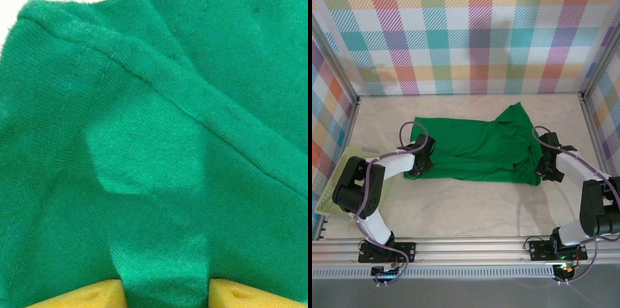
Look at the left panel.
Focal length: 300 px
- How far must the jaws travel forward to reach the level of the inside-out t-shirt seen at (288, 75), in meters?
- 0.022 m.
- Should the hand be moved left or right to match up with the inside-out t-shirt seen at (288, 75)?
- It's right for the inside-out t-shirt seen at (288, 75).
